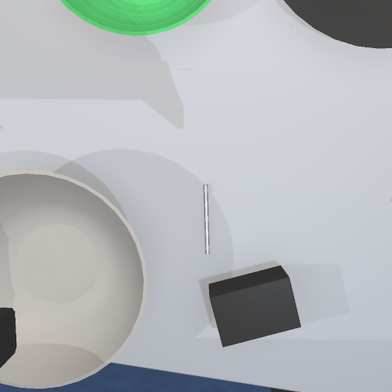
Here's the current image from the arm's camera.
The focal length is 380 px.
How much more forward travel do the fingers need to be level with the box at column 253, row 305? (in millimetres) 223 millimetres
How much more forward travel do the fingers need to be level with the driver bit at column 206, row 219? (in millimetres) 256 millimetres
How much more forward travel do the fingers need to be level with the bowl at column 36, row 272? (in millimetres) 246 millimetres
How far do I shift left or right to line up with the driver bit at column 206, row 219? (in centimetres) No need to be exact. Left: 1 centimetre
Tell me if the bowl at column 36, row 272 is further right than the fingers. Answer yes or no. No
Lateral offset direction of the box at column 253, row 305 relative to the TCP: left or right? Right
